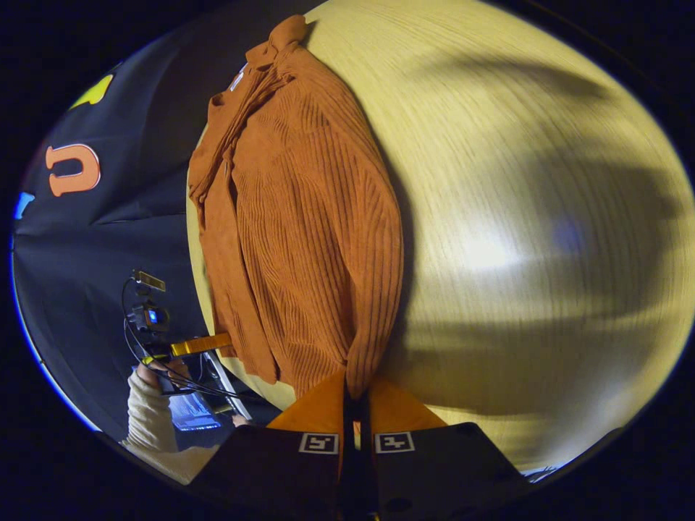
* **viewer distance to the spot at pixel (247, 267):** 8.7 inches.
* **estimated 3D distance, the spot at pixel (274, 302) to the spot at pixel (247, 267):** 2.2 inches.
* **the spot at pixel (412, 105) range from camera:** 3.6 inches.
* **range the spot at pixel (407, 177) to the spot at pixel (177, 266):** 46.1 inches.
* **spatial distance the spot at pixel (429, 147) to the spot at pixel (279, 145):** 5.1 inches.
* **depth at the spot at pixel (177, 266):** 35.5 inches.
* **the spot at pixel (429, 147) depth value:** 3.6 inches.
